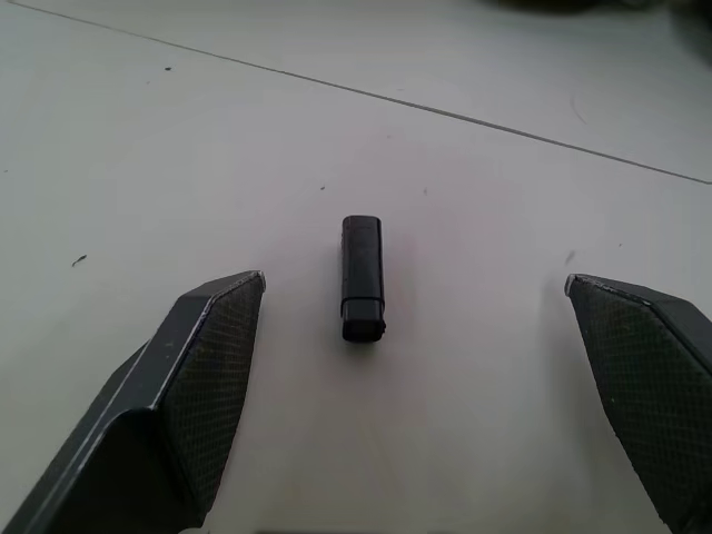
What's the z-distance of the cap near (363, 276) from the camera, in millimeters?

Roughly 102 millimeters

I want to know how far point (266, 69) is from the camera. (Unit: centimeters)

Roughly 18.1 centimeters

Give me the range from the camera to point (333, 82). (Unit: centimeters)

Roughly 17.2 centimeters

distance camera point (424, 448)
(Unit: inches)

Roughly 3.6 inches

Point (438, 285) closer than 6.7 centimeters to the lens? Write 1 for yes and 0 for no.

0

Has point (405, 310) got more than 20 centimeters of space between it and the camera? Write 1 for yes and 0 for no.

0

